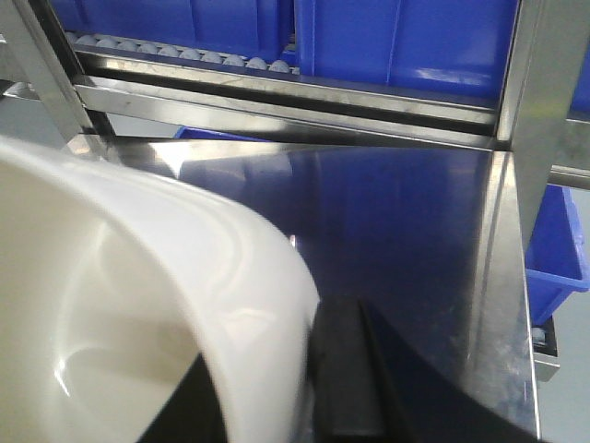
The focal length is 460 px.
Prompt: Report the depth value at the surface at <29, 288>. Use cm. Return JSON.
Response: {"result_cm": 16.5}

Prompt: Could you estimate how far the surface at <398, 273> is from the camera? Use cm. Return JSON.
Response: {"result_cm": 40.4}

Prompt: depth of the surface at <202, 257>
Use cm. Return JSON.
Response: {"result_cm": 9.3}

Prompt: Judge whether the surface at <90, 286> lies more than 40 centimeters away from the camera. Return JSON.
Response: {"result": false}

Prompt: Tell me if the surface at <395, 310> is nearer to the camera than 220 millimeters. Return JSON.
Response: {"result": false}

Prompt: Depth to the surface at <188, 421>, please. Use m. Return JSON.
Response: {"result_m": 0.072}

